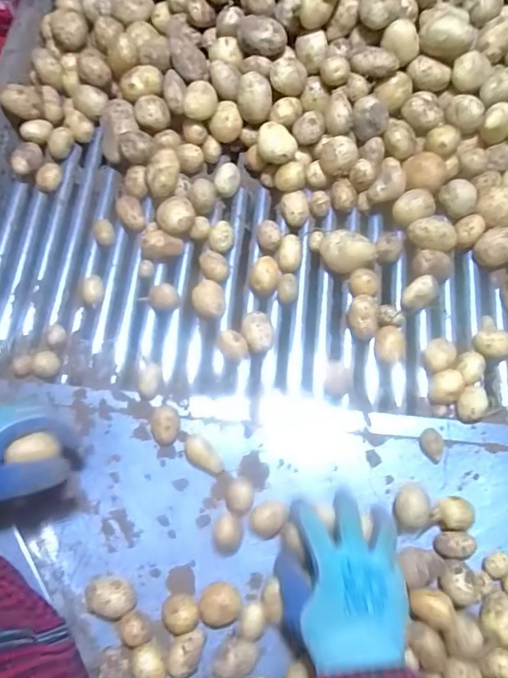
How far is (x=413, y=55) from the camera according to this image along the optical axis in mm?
565

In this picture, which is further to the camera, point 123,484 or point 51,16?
point 51,16

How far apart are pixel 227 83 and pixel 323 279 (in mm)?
283

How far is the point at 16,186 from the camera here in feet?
2.043

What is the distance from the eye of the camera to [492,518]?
47.8 centimetres

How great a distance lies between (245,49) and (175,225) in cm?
25.4

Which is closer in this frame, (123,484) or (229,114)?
(123,484)

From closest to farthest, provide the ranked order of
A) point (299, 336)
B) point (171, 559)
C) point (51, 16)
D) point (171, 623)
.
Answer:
point (171, 623), point (171, 559), point (299, 336), point (51, 16)

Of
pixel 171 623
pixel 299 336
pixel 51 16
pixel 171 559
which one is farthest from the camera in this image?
pixel 51 16

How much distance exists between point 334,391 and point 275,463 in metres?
0.107

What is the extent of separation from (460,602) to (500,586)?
0.052 metres

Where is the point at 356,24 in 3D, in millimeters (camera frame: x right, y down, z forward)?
(128, -396, 551)

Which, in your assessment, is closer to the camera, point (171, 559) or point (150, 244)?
point (171, 559)

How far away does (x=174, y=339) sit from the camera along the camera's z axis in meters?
0.543

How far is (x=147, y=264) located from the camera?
569 millimetres

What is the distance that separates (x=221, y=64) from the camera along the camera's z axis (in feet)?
1.853

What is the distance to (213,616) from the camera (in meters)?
0.440

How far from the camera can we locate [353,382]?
0.526m

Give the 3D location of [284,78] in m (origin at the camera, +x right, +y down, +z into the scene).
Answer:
(0.038, -0.325, 0.548)

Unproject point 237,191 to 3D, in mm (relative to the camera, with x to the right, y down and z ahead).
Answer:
(-22, -198, 593)

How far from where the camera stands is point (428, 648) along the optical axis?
0.424 meters

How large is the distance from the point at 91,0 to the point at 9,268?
41.1 centimetres

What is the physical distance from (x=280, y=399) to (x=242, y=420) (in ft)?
0.172
